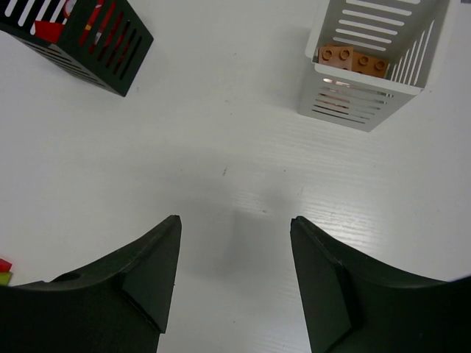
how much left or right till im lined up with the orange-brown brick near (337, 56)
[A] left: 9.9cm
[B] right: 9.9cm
[B]
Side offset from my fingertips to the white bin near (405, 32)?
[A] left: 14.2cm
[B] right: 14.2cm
[B]
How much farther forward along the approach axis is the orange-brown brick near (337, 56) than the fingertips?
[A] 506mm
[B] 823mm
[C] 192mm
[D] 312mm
[C]
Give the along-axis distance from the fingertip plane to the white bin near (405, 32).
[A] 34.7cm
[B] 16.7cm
[B]
